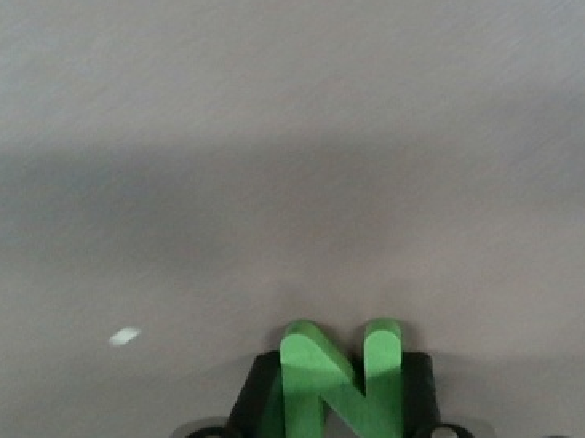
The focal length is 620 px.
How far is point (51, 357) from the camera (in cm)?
16.0
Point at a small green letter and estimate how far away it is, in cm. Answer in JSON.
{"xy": [320, 376], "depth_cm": 14.8}
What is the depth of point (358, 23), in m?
0.151
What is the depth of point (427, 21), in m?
0.151
